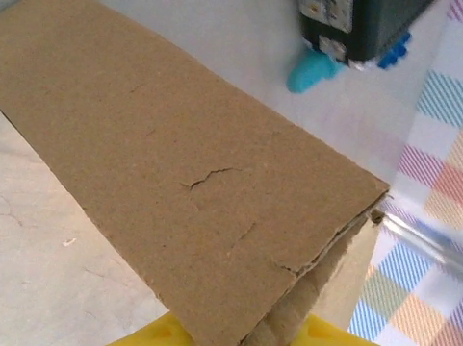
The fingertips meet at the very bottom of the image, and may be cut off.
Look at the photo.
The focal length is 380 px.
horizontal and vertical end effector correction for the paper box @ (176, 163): left by 1.6 cm; up by 3.8 cm
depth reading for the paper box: 9.3 cm
